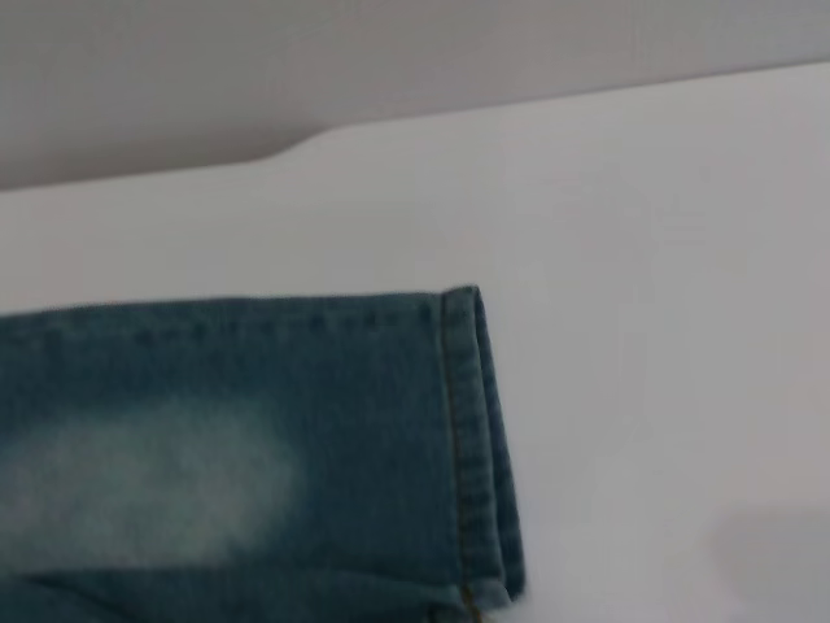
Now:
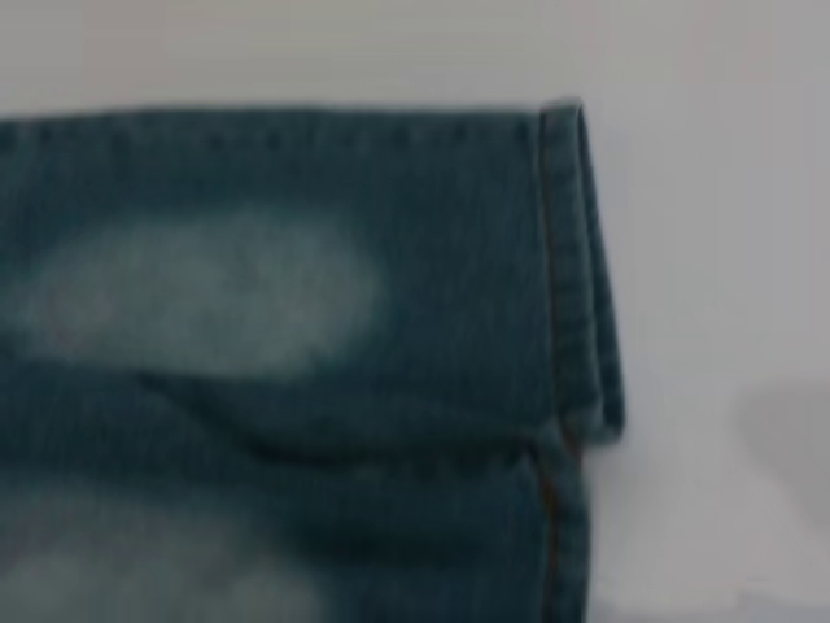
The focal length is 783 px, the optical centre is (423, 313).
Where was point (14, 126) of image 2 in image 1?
out of view
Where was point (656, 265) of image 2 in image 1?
[551, 436]
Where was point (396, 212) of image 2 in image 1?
[312, 396]
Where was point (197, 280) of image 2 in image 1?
[122, 474]
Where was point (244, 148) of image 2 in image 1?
[170, 341]
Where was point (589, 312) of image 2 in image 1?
[491, 486]
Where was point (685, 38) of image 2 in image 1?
[567, 224]
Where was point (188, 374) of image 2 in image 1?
[110, 572]
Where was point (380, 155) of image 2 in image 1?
[298, 341]
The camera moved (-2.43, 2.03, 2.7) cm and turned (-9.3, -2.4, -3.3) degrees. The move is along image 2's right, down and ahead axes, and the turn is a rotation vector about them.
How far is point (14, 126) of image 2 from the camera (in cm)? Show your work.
Match in image 1: out of view, so can't triangulate
Depth ~ 39.2 cm
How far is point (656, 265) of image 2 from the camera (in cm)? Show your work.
Match in image 1: (551, 436)
Lens distortion: small
Corrected for the turn = (551, 436) rotated by (9.3, 2.4, 3.3) degrees = (579, 316)
Disparity in x = 579 - 656 = -77 px
Pixels from centre = 579 - 423 = 156 px
Depth = (focal length * move right - pixels from centre * move ahead) / disparity = (783 * (-2.43) - 156 * 2.7) / (-77) = (-1902.69 - 421.2) / (-77) = -2323.89 / (-77) = 30.2 cm
